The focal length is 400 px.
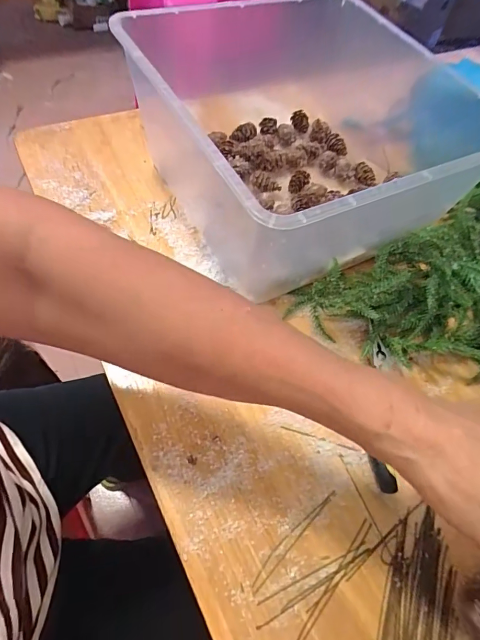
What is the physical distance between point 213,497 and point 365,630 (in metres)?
0.14

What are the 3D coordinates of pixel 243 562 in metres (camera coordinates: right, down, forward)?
(0.002, 0.175, 0.291)

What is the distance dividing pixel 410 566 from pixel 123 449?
39.1cm

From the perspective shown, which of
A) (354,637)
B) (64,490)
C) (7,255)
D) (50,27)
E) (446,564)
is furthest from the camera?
(50,27)

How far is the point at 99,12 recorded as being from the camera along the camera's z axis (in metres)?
1.99

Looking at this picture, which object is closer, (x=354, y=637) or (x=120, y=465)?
(x=354, y=637)

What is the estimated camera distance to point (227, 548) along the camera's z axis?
294 millimetres

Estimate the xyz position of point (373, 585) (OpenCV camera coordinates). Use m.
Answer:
(0.096, 0.191, 0.292)

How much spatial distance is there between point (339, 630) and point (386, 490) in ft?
0.33

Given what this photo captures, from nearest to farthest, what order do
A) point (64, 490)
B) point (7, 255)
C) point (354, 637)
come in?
point (7, 255), point (354, 637), point (64, 490)

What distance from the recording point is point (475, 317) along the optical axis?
40.0 cm

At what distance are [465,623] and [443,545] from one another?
48 mm

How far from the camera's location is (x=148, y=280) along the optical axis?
0.21m

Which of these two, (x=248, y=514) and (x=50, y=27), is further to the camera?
(x=50, y=27)

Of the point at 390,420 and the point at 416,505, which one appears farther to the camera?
the point at 416,505

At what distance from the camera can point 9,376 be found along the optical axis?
0.66 m

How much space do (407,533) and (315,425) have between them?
0.10m

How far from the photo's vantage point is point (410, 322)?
0.39 m

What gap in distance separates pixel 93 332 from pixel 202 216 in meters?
0.28

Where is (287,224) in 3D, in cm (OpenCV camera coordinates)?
(3.1, -6.3, 26.8)

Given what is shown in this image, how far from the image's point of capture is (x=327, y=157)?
1.675 feet

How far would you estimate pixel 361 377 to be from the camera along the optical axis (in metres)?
0.21

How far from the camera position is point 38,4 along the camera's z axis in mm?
2135
